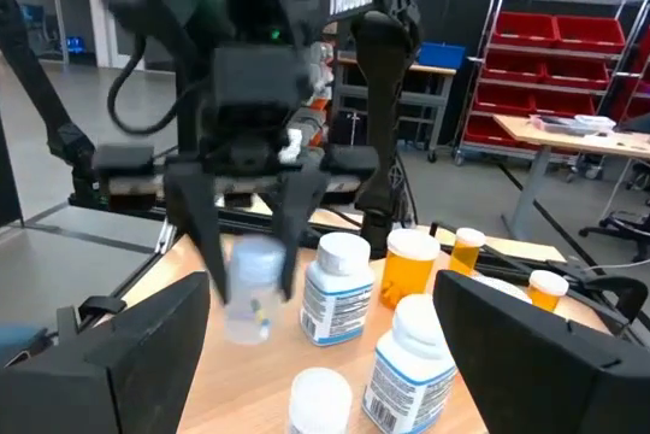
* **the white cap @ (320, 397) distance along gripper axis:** 2.2 inches
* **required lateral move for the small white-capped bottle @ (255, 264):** Left
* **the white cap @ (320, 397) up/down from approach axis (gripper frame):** 3.8 inches down
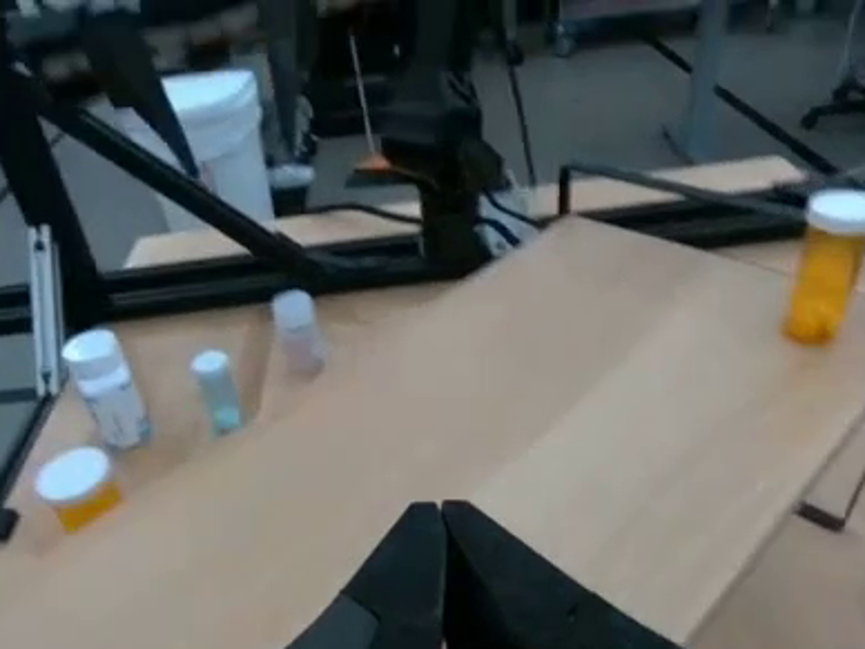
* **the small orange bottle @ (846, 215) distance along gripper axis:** 7.6 inches
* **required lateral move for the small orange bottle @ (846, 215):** Right
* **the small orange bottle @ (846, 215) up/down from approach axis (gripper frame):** 1.1 inches up
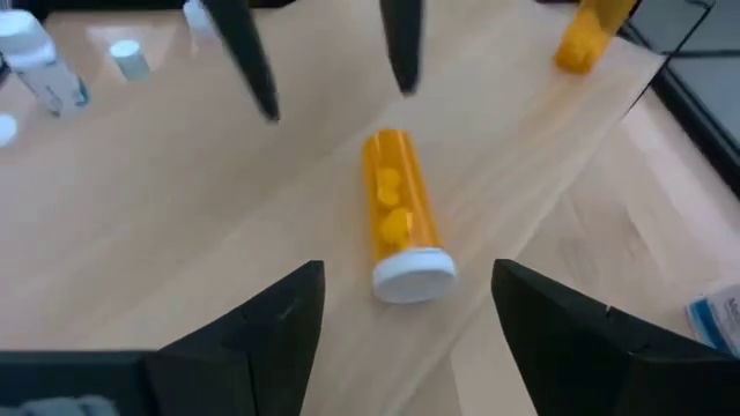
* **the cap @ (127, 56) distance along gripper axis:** 10.4 inches
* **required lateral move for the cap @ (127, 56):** Left
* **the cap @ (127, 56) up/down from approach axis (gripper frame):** 2.7 inches up
